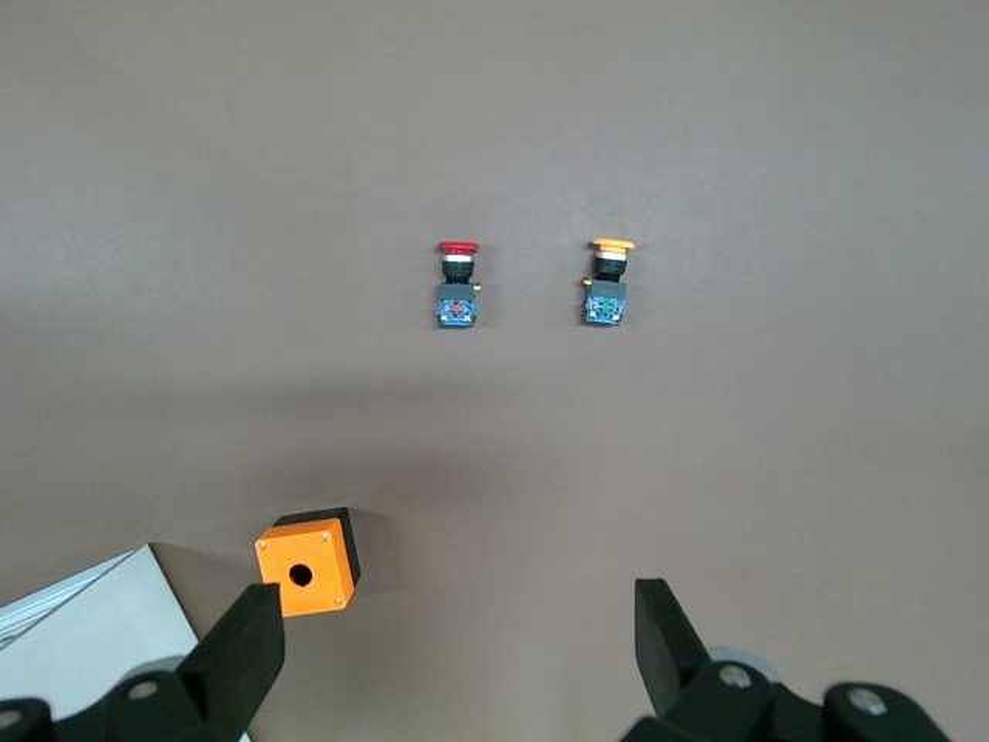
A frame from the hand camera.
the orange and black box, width 0.089m.
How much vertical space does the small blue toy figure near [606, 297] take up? 0.029m.
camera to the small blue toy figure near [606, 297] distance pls 0.545m.
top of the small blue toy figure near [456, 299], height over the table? 0.029m.
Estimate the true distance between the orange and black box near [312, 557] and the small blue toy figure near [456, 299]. 0.270m.
